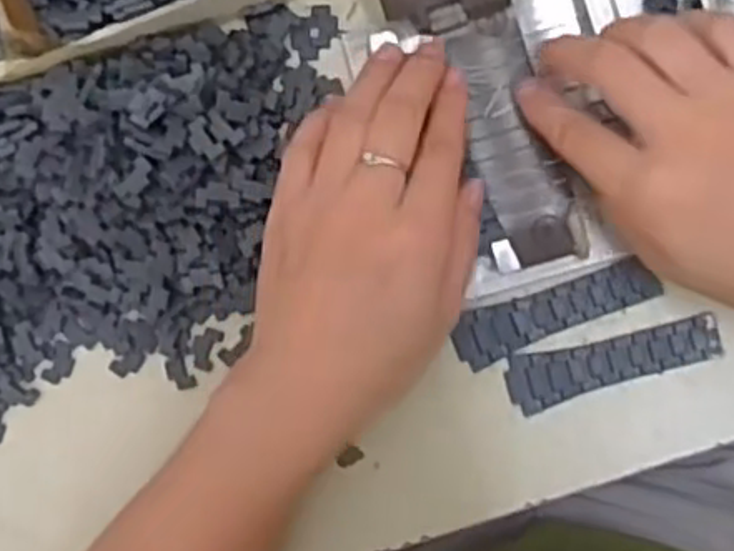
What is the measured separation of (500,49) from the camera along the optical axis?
39.8 centimetres

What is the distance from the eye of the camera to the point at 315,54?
1.414 feet

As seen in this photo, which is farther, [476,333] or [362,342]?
[476,333]

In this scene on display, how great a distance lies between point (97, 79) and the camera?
1.335ft

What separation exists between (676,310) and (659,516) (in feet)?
0.581

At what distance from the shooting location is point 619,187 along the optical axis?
0.346 m

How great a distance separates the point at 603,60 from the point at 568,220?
69 mm

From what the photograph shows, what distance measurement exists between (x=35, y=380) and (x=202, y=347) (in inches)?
2.90

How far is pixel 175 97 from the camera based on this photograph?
0.402 meters

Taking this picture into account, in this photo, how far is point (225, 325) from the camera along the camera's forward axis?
0.429 meters

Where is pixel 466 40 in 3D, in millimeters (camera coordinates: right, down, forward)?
(40, -93, 403)

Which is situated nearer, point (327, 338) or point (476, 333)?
point (327, 338)

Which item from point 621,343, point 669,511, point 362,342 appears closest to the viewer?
point 362,342

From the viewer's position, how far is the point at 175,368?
430 mm

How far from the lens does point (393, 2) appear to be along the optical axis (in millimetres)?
393

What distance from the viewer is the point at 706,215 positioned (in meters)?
0.334

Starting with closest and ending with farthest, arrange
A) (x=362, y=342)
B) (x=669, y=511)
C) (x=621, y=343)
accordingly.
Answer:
(x=362, y=342) < (x=621, y=343) < (x=669, y=511)

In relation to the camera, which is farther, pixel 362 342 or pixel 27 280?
pixel 27 280

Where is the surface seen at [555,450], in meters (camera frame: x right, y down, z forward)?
(0.076, 0.071, 0.409)

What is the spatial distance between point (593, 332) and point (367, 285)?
0.355 feet

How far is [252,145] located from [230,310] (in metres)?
0.069

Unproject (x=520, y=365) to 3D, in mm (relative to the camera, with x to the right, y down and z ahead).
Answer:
(63, 37, 412)

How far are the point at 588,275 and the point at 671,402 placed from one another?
0.060 metres
